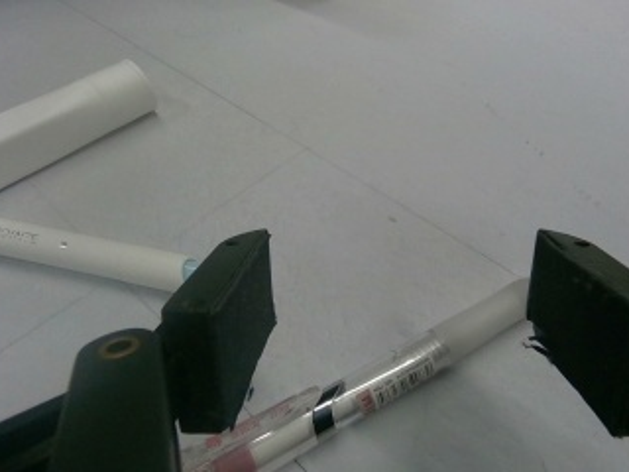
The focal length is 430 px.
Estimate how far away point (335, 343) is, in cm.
13.5
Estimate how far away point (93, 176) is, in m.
0.18
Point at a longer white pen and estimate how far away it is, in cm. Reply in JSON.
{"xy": [128, 262], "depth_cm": 13.8}
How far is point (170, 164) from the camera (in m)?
0.18
